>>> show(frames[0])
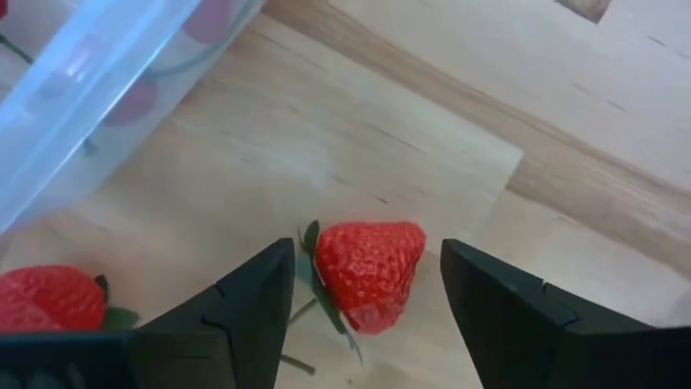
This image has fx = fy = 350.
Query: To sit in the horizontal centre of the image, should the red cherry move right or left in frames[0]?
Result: right
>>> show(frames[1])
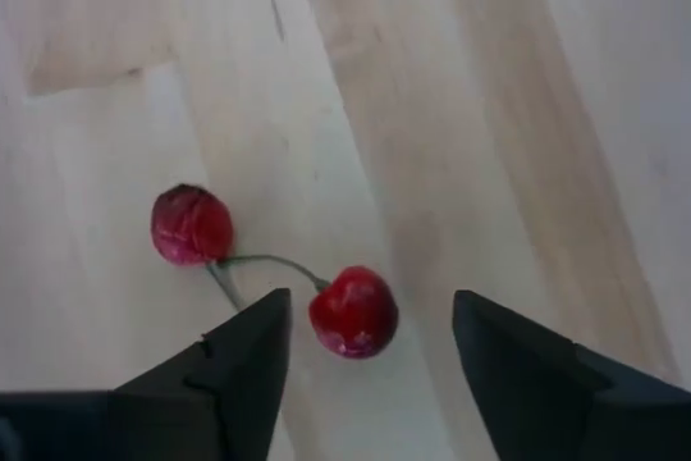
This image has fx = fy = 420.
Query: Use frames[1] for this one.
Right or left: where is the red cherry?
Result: left
